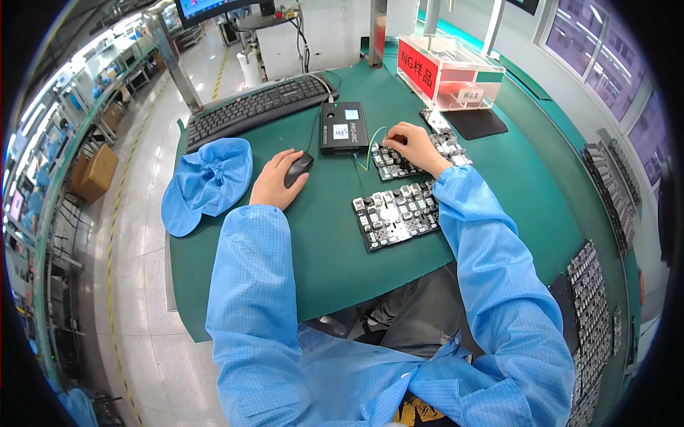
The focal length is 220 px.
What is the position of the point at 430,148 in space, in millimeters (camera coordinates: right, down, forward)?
(167, -118, 373)

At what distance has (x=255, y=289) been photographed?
0.286 m

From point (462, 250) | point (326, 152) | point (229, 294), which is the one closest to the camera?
point (229, 294)

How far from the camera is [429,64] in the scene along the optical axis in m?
0.444

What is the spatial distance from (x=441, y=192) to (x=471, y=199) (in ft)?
0.184

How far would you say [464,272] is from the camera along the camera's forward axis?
12.22 inches

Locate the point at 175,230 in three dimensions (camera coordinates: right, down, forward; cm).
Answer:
(-35.5, 4.1, 37.7)

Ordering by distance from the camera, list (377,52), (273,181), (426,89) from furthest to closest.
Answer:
1. (377,52)
2. (426,89)
3. (273,181)

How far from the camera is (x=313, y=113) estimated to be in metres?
0.503

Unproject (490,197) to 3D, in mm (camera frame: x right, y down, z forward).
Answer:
(268, -25, 326)

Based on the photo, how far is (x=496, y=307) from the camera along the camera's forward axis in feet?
0.780

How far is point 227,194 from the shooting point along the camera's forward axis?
38.8 centimetres

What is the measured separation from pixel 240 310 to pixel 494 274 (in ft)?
1.246

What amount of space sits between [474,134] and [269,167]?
53.8cm

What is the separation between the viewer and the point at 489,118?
53.7 centimetres

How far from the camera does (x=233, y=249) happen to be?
1.018 feet

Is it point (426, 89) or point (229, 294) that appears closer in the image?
point (229, 294)

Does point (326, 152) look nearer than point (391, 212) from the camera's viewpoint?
No

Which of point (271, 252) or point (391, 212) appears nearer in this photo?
point (271, 252)

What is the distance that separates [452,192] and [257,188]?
1.105 ft

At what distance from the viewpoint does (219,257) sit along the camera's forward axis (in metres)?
0.320

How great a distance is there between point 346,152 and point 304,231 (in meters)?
0.188

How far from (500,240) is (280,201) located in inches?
14.91
